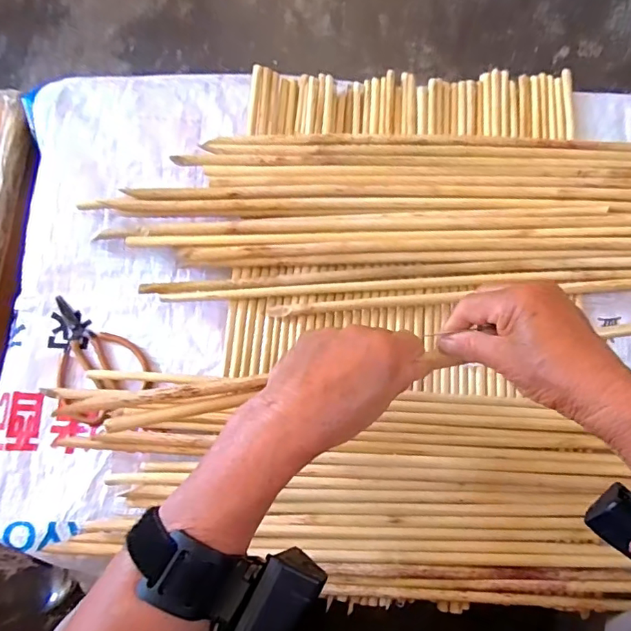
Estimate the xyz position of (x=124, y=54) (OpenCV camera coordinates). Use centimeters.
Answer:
(-30.1, -41.9, 95.0)

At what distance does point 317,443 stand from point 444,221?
0.256 meters

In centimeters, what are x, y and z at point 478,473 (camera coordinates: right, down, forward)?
(13.5, 13.1, 38.6)

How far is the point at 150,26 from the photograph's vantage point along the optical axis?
96.7 cm

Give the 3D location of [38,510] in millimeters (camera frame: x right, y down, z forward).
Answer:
(-230, 168, 446)

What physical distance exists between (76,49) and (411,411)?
873 mm

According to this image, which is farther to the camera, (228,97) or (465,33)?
(465,33)

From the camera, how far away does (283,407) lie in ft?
0.940

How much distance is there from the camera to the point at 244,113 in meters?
0.539

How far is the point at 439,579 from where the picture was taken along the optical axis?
0.360 m

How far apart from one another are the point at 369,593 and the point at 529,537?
0.442ft

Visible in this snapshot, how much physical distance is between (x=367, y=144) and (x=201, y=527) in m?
0.365

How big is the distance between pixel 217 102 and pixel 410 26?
1.753ft

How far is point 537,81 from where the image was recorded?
50.1 centimetres

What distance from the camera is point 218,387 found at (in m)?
0.343

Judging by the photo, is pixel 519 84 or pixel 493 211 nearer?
pixel 493 211

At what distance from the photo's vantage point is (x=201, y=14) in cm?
97.6

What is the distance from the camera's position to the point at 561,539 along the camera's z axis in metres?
0.364

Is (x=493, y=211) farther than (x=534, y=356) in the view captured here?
Yes

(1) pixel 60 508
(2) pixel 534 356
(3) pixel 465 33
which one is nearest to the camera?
(2) pixel 534 356

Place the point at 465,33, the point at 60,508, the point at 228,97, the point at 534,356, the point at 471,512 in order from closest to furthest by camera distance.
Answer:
the point at 534,356 < the point at 471,512 < the point at 60,508 < the point at 228,97 < the point at 465,33

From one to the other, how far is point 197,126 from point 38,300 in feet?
0.733

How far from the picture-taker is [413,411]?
0.422 meters
